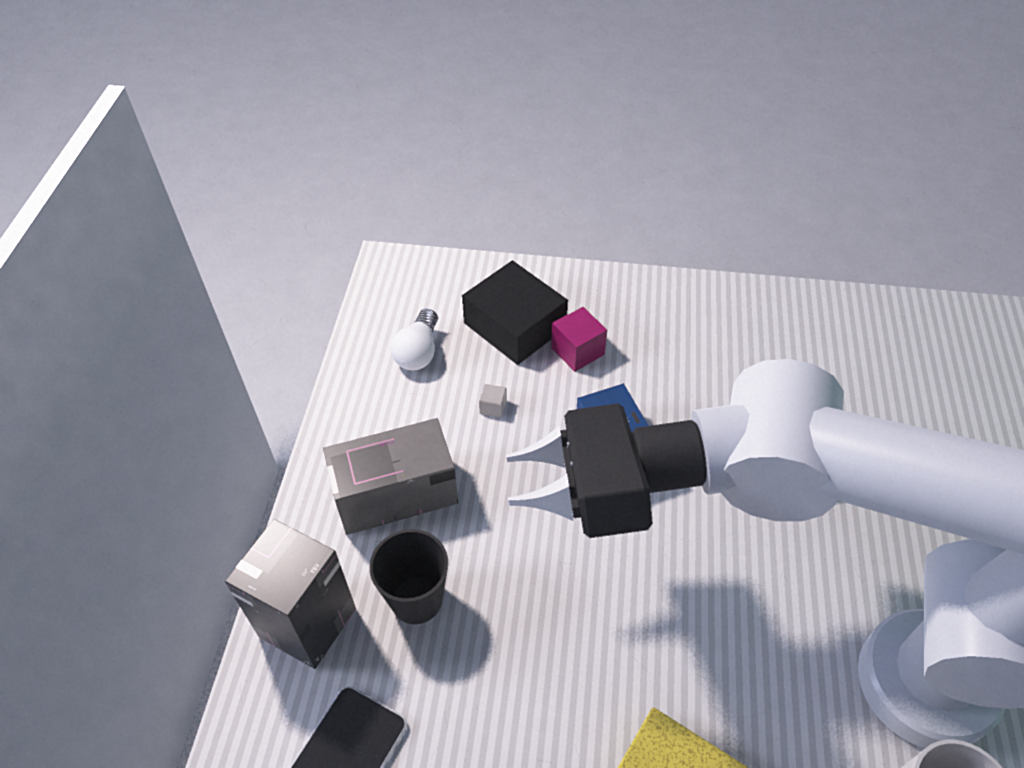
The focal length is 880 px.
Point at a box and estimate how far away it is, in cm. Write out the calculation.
Position in the image: (513, 311)
Endpoints: (480, 283), (551, 339)
Apparent span = √((551 − 480)² + (339 − 283)²) = 90 px
Actual span ≈ 11.2 cm
Distance = focal length × actual span ÷ apparent span = 880 × 11.2 ÷ 90 = 109.5 cm
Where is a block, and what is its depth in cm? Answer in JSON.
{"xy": [493, 400], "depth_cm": 101.3}
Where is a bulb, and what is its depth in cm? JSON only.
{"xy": [415, 341], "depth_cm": 103.8}
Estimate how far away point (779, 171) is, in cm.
232.6
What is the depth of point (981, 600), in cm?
67.7
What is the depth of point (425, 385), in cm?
106.1
